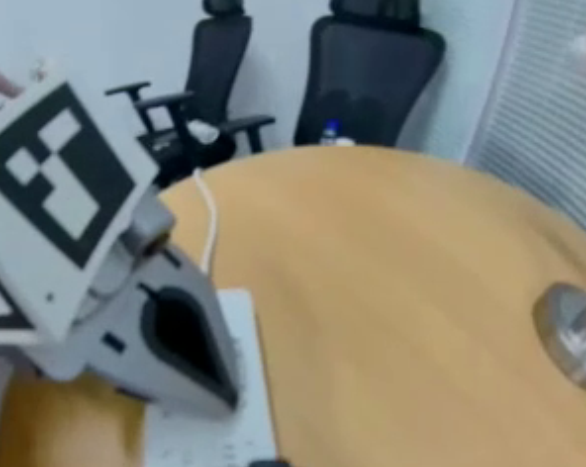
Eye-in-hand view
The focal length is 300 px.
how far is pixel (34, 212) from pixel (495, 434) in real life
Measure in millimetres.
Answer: 336 mm.
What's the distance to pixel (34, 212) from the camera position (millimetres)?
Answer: 73 mm.
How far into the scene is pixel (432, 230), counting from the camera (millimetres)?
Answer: 432 mm.
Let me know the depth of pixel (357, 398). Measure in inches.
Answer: 8.6 in.
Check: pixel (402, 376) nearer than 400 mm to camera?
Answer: Yes.
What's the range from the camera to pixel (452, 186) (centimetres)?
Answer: 56.3 cm.
